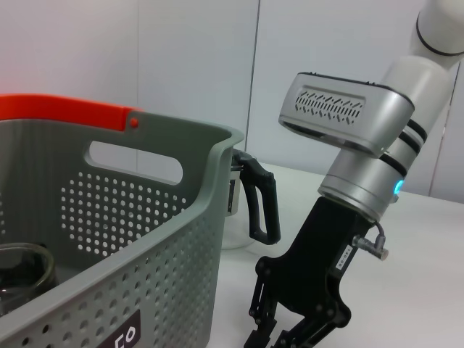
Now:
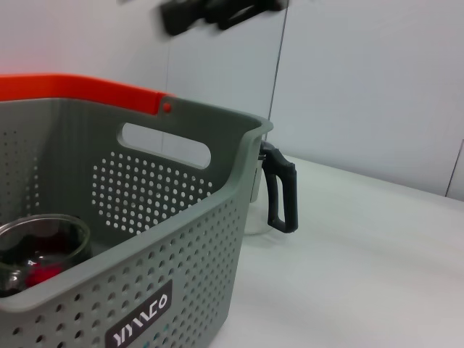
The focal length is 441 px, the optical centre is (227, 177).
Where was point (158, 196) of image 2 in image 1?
[131, 215]
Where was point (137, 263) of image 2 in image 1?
[95, 296]
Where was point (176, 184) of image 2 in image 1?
[149, 202]
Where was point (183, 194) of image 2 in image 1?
[156, 212]
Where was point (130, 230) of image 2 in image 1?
[104, 253]
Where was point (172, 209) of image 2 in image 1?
[147, 229]
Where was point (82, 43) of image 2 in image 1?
[43, 61]
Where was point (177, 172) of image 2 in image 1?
[149, 190]
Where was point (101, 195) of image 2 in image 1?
[71, 218]
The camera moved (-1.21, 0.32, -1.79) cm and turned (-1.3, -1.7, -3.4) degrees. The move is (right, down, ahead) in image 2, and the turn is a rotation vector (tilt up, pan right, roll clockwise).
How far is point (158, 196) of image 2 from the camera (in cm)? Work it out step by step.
Match in image 1: (131, 215)
Lens distortion: small
Without the rotation = (131, 215) rotated by (1.3, 1.7, 3.4) degrees = (143, 199)
Parallax in x = 143 - 158 = -15 px
Pixels from centre = 143 - 227 = -84 px
Depth = (focal length * move right - pixels from centre * move ahead) / parallax = (441 * (-1.21) - (-84) * (-1.79)) / (-15) = (-533.61 - 150.36) / (-15) = -683.97 / (-15) = 45.6 cm
